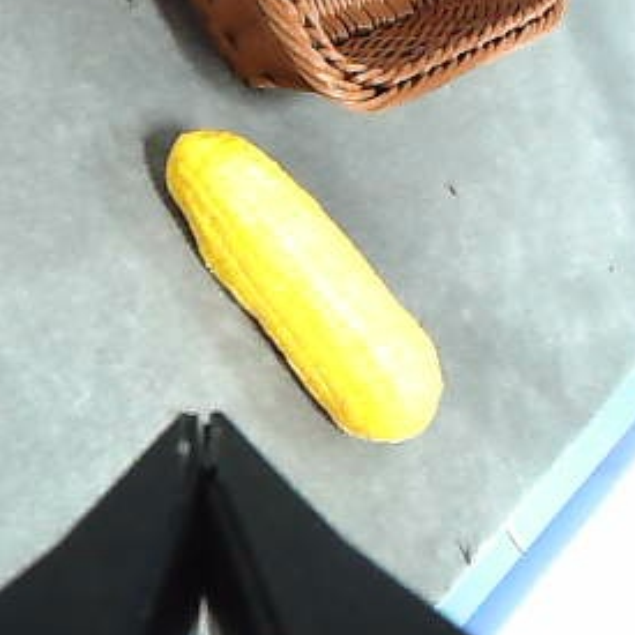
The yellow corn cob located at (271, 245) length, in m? Around 0.132m, longest side.
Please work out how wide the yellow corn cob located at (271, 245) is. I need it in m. 0.042m
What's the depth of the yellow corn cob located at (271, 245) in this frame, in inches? 13.7in from the camera.
